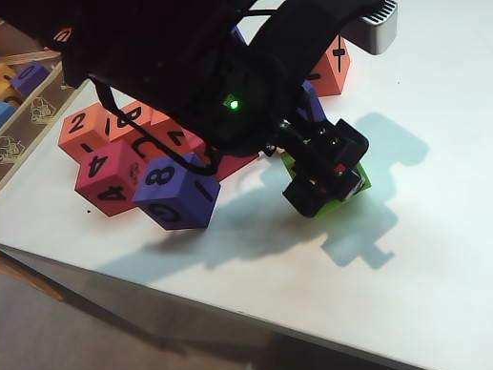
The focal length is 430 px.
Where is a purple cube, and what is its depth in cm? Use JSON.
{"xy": [177, 197], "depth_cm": 37.3}
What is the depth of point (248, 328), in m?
1.22
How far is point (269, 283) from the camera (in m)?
0.35
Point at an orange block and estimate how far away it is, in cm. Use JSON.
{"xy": [84, 133], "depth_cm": 49.0}
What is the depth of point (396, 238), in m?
0.33
